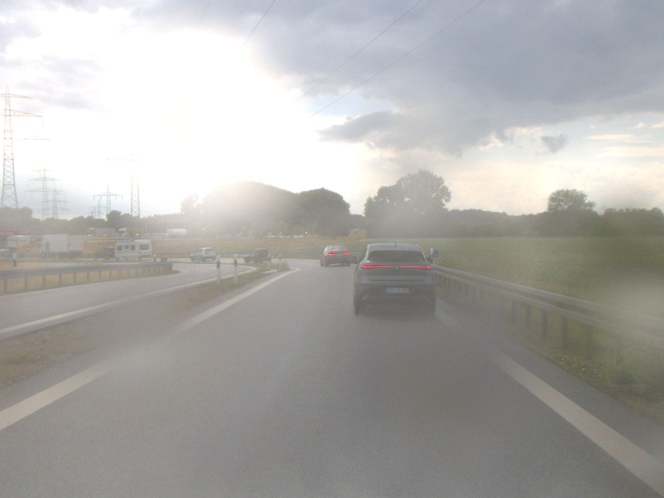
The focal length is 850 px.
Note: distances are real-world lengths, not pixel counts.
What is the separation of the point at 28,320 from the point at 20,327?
86cm

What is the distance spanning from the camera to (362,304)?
56.8ft

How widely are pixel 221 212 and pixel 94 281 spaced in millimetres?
11072

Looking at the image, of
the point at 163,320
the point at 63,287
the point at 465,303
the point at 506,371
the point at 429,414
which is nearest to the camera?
the point at 429,414

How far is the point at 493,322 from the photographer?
17089 millimetres

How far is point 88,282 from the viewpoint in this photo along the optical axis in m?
39.7

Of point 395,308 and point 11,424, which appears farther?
point 395,308

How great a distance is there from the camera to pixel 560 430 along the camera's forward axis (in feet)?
22.6

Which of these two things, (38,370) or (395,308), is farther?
(395,308)

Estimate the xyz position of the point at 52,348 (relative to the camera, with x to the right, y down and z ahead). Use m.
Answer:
(-4.13, 1.40, 12.84)

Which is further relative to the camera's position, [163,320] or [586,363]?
[163,320]

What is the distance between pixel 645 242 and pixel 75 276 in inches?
1376

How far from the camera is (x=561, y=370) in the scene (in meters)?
11.0

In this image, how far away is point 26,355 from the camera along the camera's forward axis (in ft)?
37.3

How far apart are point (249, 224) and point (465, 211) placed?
1186 centimetres

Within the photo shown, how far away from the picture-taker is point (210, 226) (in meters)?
32.4

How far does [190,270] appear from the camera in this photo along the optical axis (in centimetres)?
3231

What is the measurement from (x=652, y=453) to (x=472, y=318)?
11.2 meters

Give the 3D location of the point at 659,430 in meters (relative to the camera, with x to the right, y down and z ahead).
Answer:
(2.82, 1.49, 7.22)

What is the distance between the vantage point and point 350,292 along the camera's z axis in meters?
17.3

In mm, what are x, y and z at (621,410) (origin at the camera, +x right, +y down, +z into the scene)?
(2654, 1415, 7721)

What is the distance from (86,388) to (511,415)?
14.5ft

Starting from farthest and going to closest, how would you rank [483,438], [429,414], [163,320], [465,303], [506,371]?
[465,303] → [163,320] → [506,371] → [429,414] → [483,438]
